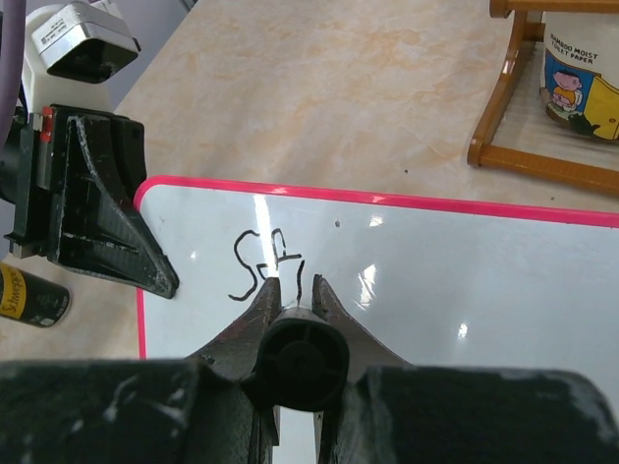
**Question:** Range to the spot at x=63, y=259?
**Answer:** 24.9 centimeters

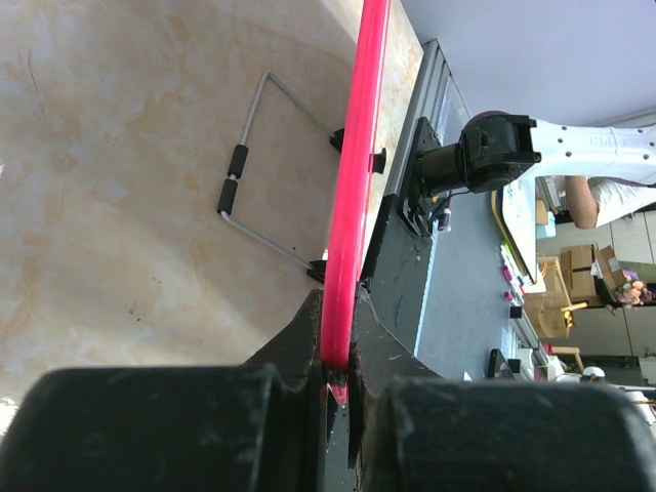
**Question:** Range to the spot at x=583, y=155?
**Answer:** 49.2 centimeters

